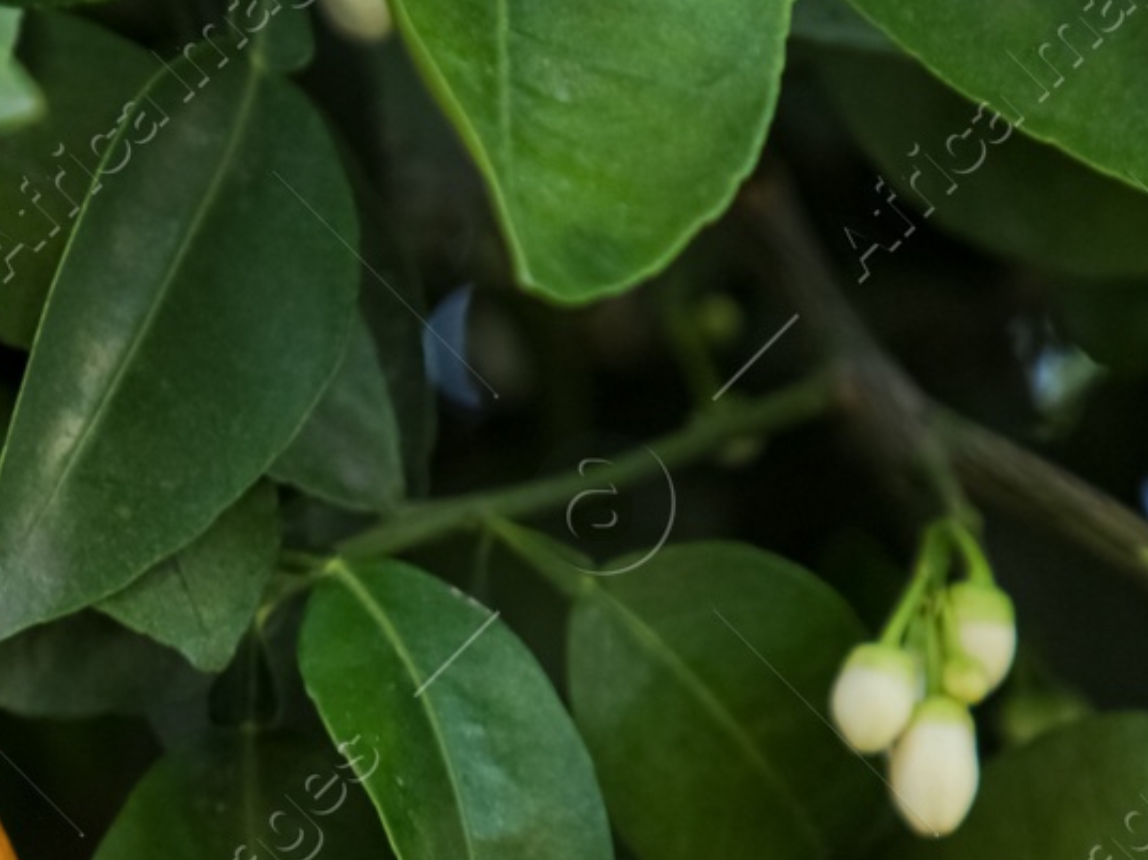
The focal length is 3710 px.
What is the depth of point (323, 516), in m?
0.444
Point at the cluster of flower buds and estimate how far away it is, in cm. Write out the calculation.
Location: (928, 681)
Opposite edges: (903, 818), (963, 527)
Size in pixels = sqrt((963 - 903)**2 + (818 - 527)**2) = 297 px
True size ~ 3.6 cm
Depth = focal length * true size / size in pixels = 3710 * 3.6 / 297 = 45.0 cm
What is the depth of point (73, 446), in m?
0.390
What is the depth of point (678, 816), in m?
0.455
